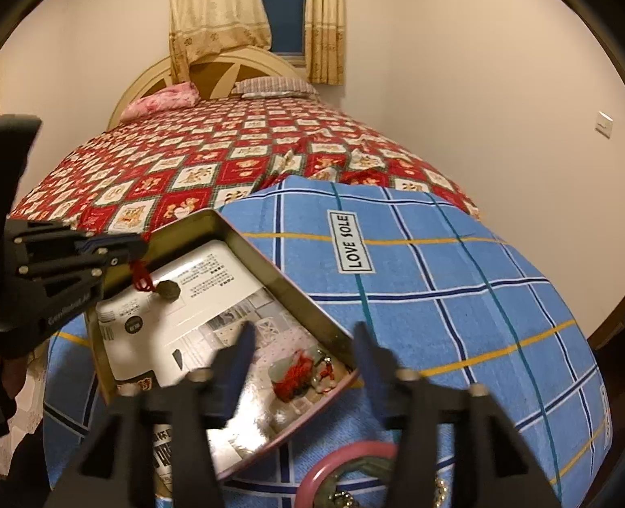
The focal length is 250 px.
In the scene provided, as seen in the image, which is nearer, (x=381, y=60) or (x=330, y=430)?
(x=330, y=430)

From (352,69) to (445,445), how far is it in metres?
2.510

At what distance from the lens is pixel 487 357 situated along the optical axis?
169mm

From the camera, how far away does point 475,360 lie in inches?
6.66

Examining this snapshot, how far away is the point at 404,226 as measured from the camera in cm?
30.3

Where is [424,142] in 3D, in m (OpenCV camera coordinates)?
(0.829, -0.824, 1.565)

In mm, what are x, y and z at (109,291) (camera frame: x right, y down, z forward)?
(-195, 34, 178)

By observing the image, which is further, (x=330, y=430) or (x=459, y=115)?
(x=459, y=115)

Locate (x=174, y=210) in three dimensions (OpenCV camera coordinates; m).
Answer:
(-0.216, -0.071, 0.342)

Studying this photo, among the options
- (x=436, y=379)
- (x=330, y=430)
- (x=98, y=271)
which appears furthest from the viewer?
(x=436, y=379)

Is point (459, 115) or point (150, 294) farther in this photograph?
point (459, 115)

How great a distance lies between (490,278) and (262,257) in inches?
10.14

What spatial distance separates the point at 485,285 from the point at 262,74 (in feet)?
7.093

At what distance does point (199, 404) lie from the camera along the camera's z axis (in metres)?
0.060

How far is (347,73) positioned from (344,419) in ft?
8.108

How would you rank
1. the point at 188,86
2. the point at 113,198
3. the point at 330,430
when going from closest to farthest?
the point at 330,430, the point at 113,198, the point at 188,86

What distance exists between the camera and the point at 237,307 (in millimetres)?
199

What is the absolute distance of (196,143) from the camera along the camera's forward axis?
23.23 inches

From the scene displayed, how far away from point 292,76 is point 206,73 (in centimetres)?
73.0

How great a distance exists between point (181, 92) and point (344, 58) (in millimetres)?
1413

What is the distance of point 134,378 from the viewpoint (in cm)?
13.3

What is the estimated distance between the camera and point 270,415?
13.7 centimetres

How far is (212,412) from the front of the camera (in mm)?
59
